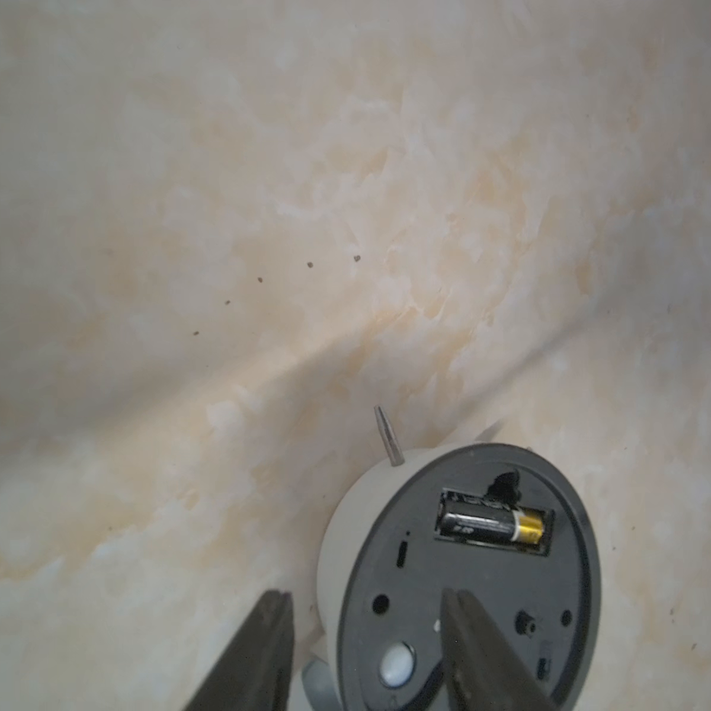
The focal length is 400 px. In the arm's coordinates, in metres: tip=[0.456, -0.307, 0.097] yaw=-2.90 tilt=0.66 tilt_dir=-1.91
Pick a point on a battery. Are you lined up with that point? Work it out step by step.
Battery: at (481, 519)
Spot straight below the gripper: (280, 513)
Gap right in the picture ≈ 0.061 m
Gap up in the picture ≈ 0.004 m
Picture right, in the arm's axes = (cos(yaw), sin(yaw)) = (cos(-2.90), sin(-2.90)) = (-0.971, -0.239)
Picture up, in the arm's axes = (-sin(yaw), cos(yaw)) = (0.239, -0.971)
Move = gap right · picture right + gap up · picture up = 0.061 · (-0.971, -0.239) + 0.004 · (0.239, -0.971) = (-0.058, -0.018) m
New position = tip + move = (0.456, -0.307) + (-0.058, -0.018) = (0.398, -0.325) m
Distance to move = √((-0.058)² + (-0.018)²) = 0.061 m
Lined up (within 0.02 m)? 0.061 ≥ 0.02, so no
